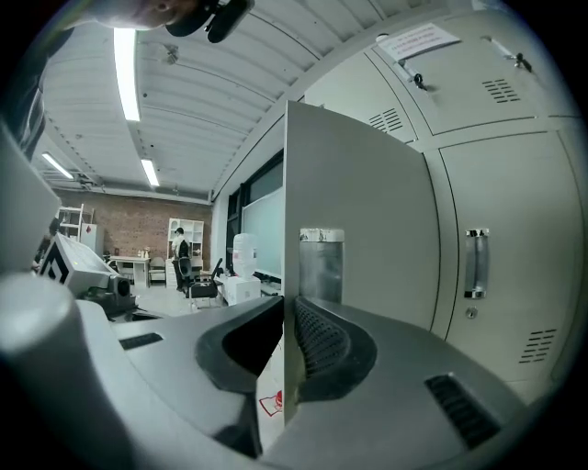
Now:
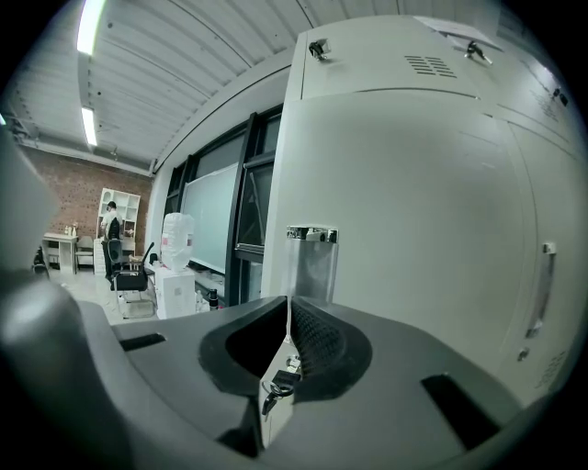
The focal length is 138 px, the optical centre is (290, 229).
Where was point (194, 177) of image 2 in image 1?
[249, 201]
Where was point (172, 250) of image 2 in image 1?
[242, 262]
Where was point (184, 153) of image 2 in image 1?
[236, 183]
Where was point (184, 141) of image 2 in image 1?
[234, 173]
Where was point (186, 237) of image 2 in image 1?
[252, 251]
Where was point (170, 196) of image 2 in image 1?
[230, 219]
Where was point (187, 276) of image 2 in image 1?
[254, 282]
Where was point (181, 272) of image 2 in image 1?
[249, 279]
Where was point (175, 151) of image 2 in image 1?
[228, 182]
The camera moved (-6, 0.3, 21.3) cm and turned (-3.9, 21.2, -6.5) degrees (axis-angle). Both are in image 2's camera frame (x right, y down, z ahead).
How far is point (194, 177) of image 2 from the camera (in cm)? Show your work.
Match in image 1: (249, 201)
Lens distortion: too large to triangulate
Depth ≈ 215.3 cm
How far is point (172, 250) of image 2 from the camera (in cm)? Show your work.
Match in image 1: (242, 262)
Lens distortion: too large to triangulate
Depth ≈ 89.7 cm
